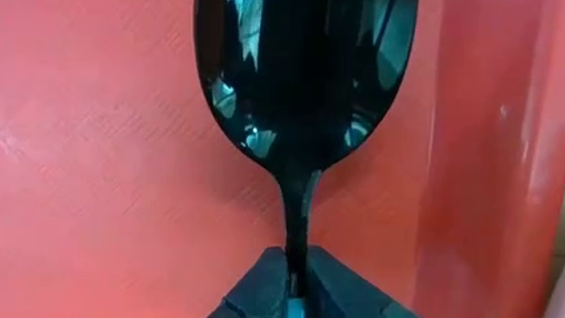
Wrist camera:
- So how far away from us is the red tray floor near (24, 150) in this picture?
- That's 12.5 cm.
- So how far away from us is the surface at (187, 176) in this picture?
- That's 12.0 cm.
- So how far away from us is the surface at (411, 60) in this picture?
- That's 10.7 cm.
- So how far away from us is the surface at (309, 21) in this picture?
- That's 8.7 cm.
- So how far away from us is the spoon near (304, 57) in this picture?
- That's 8.8 cm.
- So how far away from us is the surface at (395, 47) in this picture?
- That's 8.9 cm.
